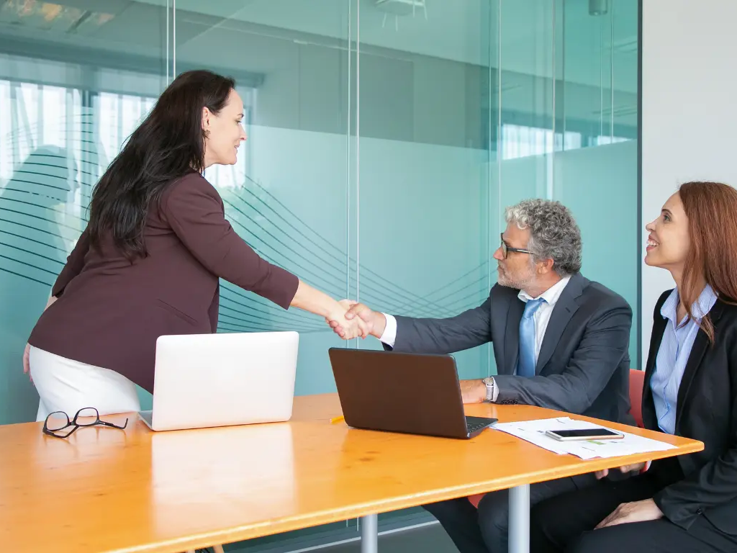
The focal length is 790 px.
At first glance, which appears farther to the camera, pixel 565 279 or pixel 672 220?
pixel 565 279

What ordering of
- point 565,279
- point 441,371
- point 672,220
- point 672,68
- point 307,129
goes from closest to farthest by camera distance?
point 441,371, point 672,220, point 565,279, point 307,129, point 672,68

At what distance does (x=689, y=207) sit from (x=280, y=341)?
1148 mm

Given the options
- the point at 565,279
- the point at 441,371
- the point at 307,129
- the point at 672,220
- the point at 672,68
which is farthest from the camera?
the point at 672,68

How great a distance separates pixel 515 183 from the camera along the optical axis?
4382 millimetres

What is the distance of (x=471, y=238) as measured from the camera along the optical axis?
4.24 m

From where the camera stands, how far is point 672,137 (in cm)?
450

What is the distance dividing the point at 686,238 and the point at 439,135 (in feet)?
7.07

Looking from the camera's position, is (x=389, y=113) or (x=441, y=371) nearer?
(x=441, y=371)

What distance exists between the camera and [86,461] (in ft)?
5.16

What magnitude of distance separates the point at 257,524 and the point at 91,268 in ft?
4.36

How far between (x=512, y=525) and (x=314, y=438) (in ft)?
1.56

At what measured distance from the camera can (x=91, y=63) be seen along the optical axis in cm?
325

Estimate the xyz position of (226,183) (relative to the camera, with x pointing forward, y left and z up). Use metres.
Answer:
(3.53, 0.63, 0.41)

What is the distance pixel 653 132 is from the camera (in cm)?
462

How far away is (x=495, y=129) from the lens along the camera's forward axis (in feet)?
14.2

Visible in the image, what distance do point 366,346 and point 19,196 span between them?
1725 millimetres

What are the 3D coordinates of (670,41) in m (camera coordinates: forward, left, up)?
(4.51, -1.73, 1.35)

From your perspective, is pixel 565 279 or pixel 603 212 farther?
pixel 603 212

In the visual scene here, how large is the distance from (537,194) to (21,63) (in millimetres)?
2704

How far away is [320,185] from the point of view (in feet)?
12.4

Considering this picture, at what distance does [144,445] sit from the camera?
173cm

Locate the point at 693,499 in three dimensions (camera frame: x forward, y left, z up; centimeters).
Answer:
(188, -78, -53)
